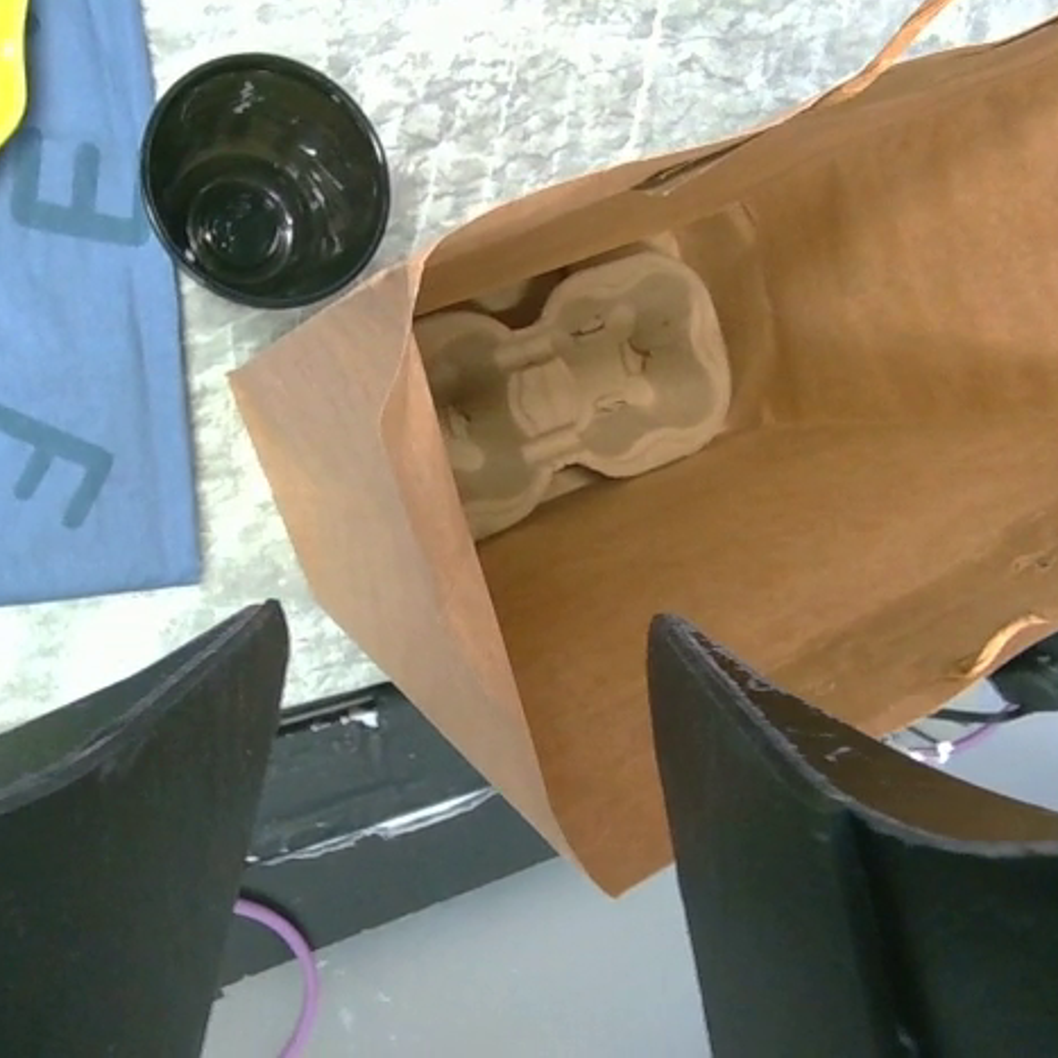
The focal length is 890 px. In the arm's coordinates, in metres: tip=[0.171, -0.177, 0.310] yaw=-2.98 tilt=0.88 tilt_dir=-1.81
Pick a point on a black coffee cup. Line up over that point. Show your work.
Black coffee cup: at (263, 164)
Where the gripper would land: (224, 505)
Error right in the image ≈ 0.016 m
Error up in the image ≈ 0.151 m
Image right, in the arm's axes = (cos(yaw), sin(yaw)) = (cos(-2.98), sin(-2.98)) = (-0.987, -0.161)
Image up, in the arm's axes = (-sin(yaw), cos(yaw)) = (0.161, -0.987)
Move = error right · image right + error up · image up = 0.016 · (-0.987, -0.161) + 0.151 · (0.161, -0.987) = (0.009, -0.152) m
New position = tip + move = (0.171, -0.177) + (0.009, -0.152) = (0.180, -0.329) m
Length of the move = √(0.009² + (-0.152)²) = 0.152 m
Lined up before the move (within 0.02 m)? 0.152 ≥ 0.02, so no
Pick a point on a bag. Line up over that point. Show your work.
Bag: at (963, 259)
Where the gripper would land: (224, 505)
Error right in the image ≈ 0.249 m
Error up in the image ≈ 0.103 m
Image right, in the arm's axes = (cos(yaw), sin(yaw)) = (cos(-2.98), sin(-2.98)) = (-0.987, -0.161)
Image up, in the arm's axes = (-sin(yaw), cos(yaw)) = (0.161, -0.987)
Move = error right · image right + error up · image up = 0.249 · (-0.987, -0.161) + 0.103 · (0.161, -0.987) = (-0.229, -0.142) m
New position = tip + move = (0.171, -0.177) + (-0.229, -0.142) = (-0.058, -0.319) m
Length of the move = √((-0.229)² + (-0.142)²) = 0.269 m
Lined up before the move (within 0.02 m)? 0.269 ≥ 0.02, so no
